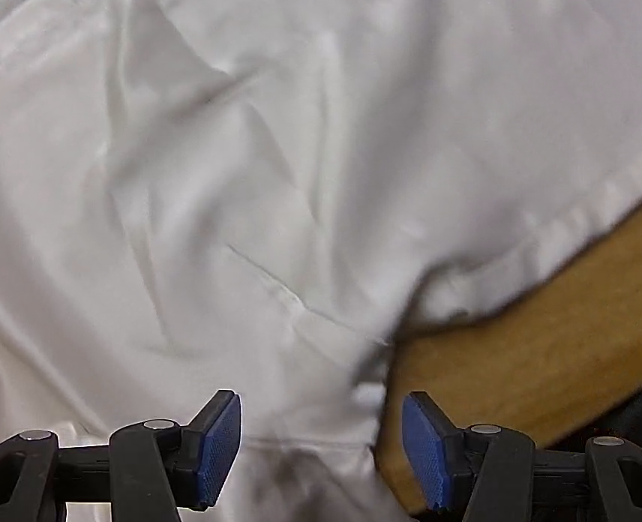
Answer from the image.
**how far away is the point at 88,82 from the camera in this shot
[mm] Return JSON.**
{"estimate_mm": 220}

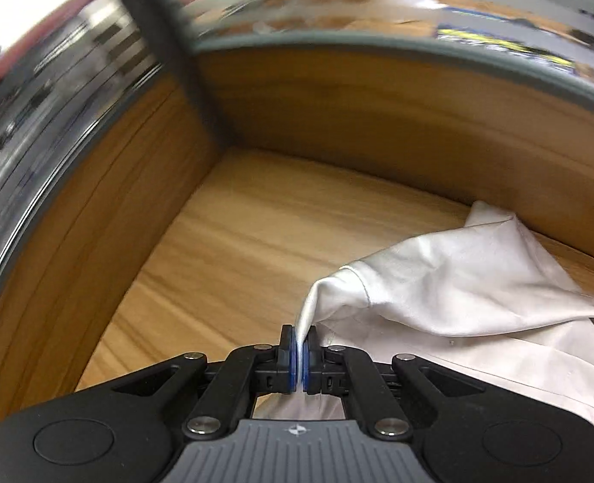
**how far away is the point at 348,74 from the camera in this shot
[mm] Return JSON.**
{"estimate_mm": 225}

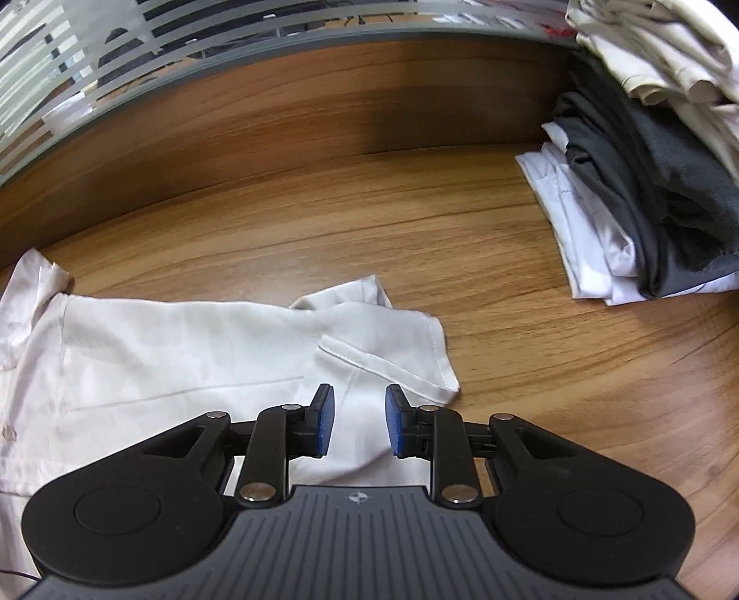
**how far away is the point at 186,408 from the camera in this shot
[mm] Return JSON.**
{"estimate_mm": 234}

